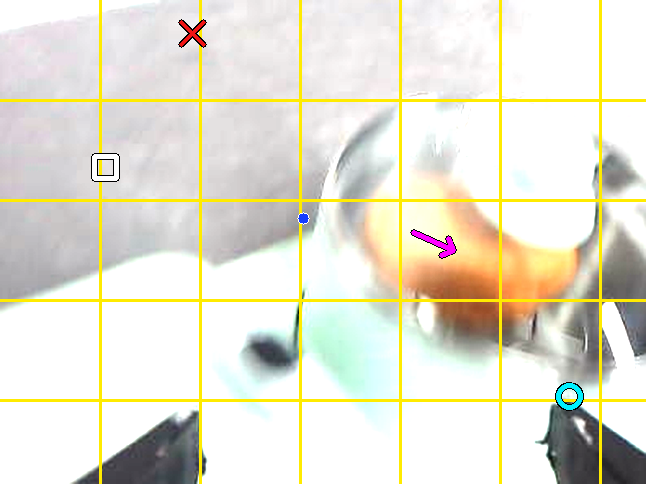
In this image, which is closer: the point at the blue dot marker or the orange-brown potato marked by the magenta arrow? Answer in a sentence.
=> In the comparison between the point at the blue dot marker and the orange-brown potato marked by the magenta arrow, the closer to the camera is the orange-brown potato marked by the magenta arrow.
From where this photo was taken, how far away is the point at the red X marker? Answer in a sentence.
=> The distance between the camera and the point at the red X marker comes out to 0.602 m.
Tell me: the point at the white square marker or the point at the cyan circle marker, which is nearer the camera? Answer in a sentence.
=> Looking at the point at the white square marker and the point at the cyan circle marker, what sits nearer the lens is the point at the cyan circle marker.
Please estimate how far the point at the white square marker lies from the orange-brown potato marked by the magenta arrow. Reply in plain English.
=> Straight-line distance, the point at the white square marker to the orange-brown potato marked by the magenta arrow: 0.268 m.
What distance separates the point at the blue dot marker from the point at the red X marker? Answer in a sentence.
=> Measured point to point, the point at the blue dot marker and the point at the red X marker are 0.212 m apart.
